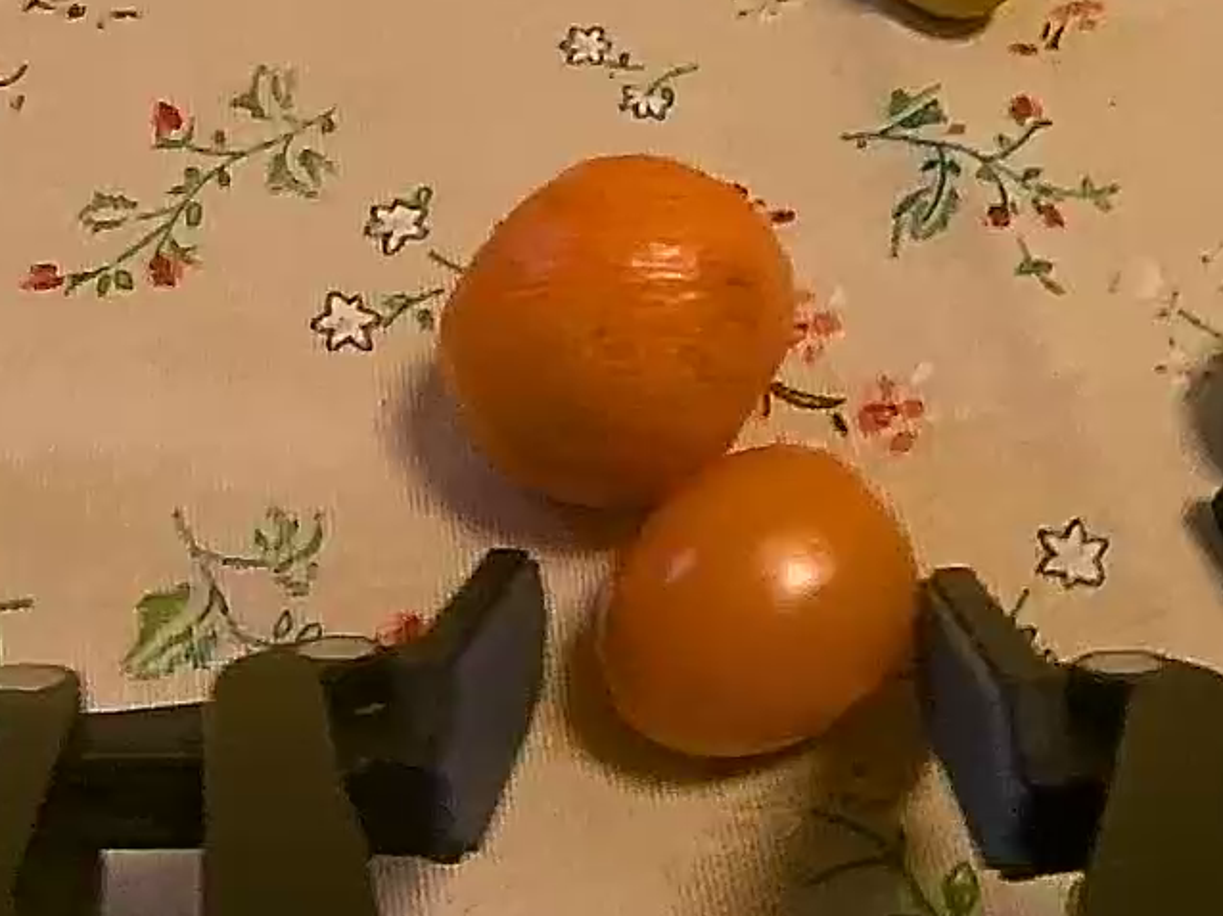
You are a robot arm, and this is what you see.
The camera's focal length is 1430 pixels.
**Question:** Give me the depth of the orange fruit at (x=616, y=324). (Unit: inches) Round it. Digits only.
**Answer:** 6

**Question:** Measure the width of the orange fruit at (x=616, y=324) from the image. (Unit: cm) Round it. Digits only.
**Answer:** 4

